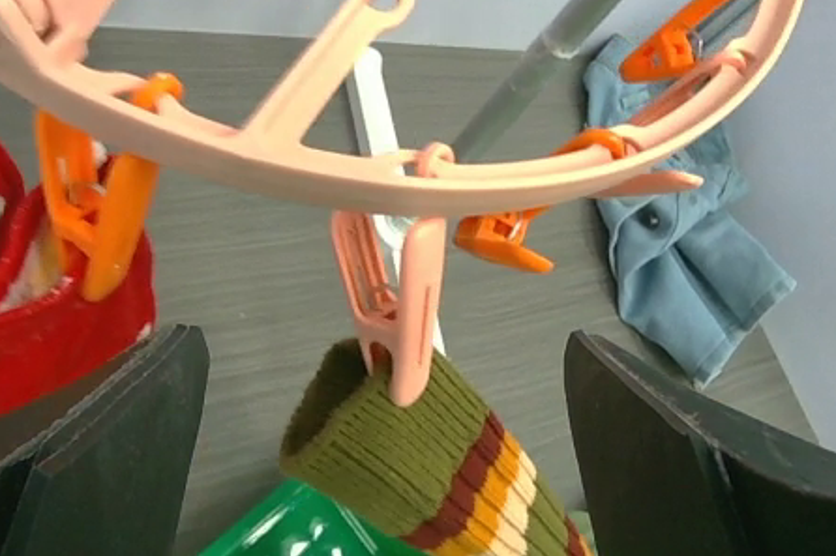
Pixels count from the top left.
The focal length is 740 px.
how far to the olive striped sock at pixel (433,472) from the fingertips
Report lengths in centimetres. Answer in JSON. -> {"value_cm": 7.4}
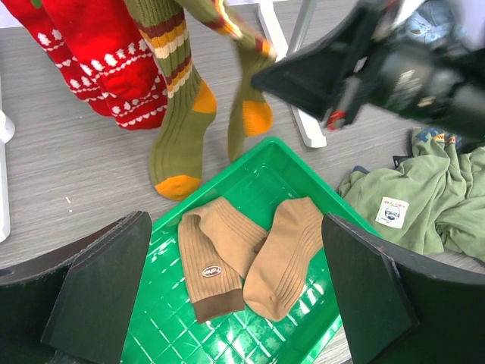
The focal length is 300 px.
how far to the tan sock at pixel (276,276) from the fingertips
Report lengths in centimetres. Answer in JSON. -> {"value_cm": 27.8}
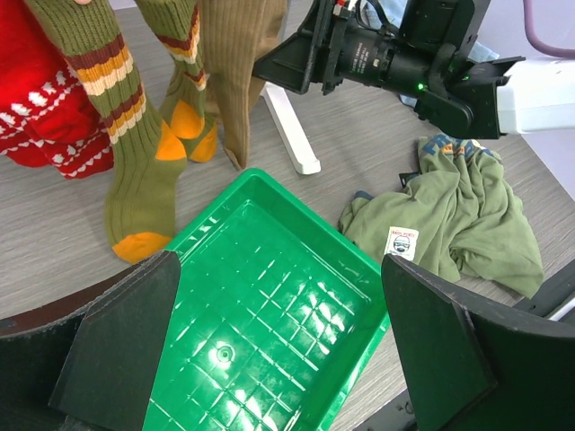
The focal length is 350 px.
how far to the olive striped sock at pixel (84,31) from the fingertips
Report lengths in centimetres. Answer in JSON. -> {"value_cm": 18.9}
